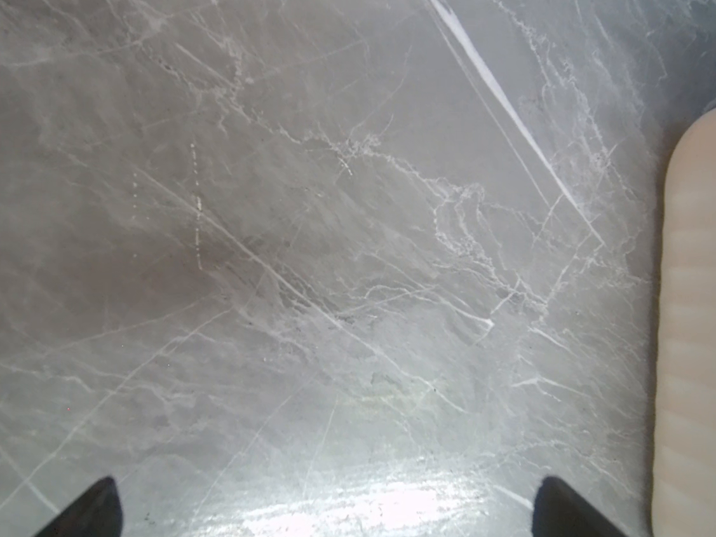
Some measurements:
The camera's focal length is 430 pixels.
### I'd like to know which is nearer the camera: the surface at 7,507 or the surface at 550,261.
the surface at 7,507

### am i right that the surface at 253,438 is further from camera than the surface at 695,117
no

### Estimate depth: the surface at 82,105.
5.2 inches

